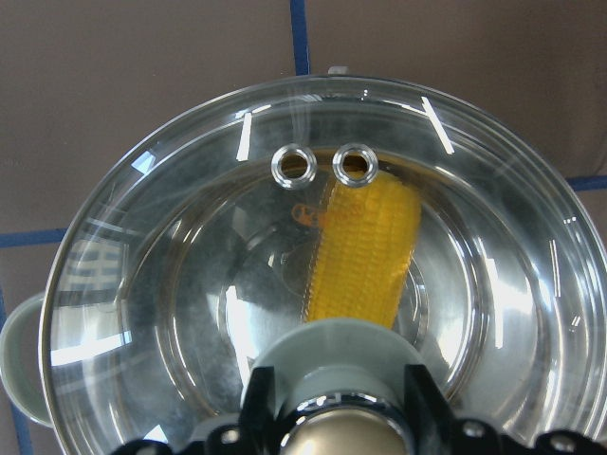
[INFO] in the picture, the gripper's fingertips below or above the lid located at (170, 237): Below.
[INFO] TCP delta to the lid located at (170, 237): Left: 7.8cm, up: 4.9cm, forward: 5.7cm.
